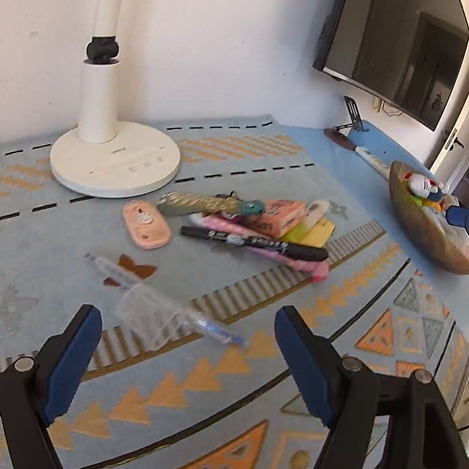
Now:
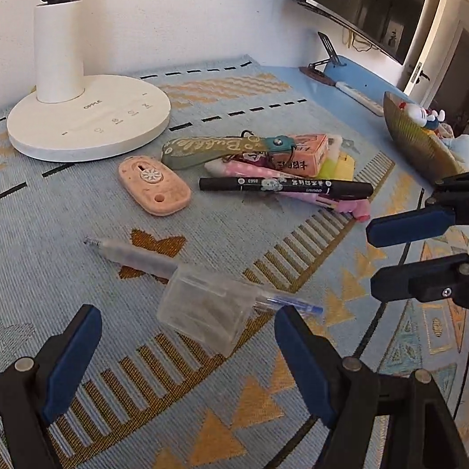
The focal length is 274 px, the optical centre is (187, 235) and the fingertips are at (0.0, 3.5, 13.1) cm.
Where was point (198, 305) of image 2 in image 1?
[149, 315]
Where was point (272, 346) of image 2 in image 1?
[194, 356]
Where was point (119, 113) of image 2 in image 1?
[136, 163]
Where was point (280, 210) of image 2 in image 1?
[241, 260]
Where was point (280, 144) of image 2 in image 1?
[251, 208]
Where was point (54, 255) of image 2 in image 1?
[64, 260]
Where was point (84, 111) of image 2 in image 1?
[111, 156]
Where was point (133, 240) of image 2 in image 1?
[119, 262]
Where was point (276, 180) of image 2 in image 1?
[239, 237]
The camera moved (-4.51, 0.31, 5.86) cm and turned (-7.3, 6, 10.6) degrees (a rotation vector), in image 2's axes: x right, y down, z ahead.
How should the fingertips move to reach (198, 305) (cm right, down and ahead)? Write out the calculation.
Match in image 1: (149, 315)
Lens distortion: small
Corrected for the turn = (149, 315) rotated by (7.3, -6, -10.6) degrees = (133, 288)
Shift in x = 133 - 198 = -65 px
Pixels from centre = 133 - 187 = -54 px
Depth = (focal length * move right - pixels from centre * move ahead) / shift = (274 * (-4.51) - (-54) * 5.86) / (-65) = (-1235.74 - (-316.44)) / (-65) = -919.3 / (-65) = 14.1 cm
Right of the camera = (x - centre x) * depth / focal length = (198 - 187) * 14.1 / 274 = 0.6 cm
Down from the camera = (y - centre y) * depth / focal length = (305 - 235) * 14.1 / 274 = 3.6 cm
From the fingertips = (right, down, depth) - fingertips = (0.6, 3.6, 14.1) - (0.0, 3.5, 13.1) = (0.6, 0.1, 1.0) cm
Is that point where the fingertips would close? maybe
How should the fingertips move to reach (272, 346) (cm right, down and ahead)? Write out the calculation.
Match in image 1: (194, 356)
Lens distortion: large, but it mostly cancels out here
Corrected for the turn = (194, 356) rotated by (7.3, -6, -10.6) degrees = (184, 316)
Shift in x = 184 - 272 = -88 px
Pixels from centre = 184 - 187 = -3 px
Depth = (focal length * move right - pixels from centre * move ahead) / shift = (274 * (-4.51) - (-3) * 5.86) / (-88) = (-1235.74 - (-17.58)) / (-88) = -1218.16 / (-88) = 13.8 cm
Right of the camera ~ 4.7 cm
Down from the camera ~ 6.2 cm
From the fingertips = (right, down, depth) - fingertips = (4.7, 6.2, 13.8) - (0.0, 3.5, 13.1) = (4.7, 2.7, 0.7) cm
Is that point where the fingertips would close? no
